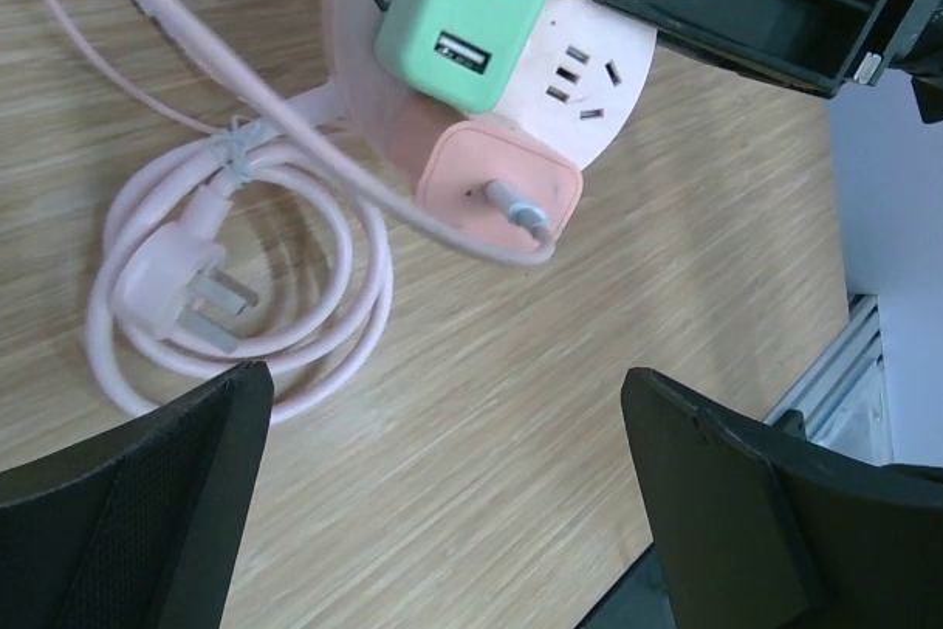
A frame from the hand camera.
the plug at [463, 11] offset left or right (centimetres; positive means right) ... +0.5
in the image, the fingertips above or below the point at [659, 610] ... above
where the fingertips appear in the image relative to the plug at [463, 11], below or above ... below
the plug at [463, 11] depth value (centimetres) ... 12.5
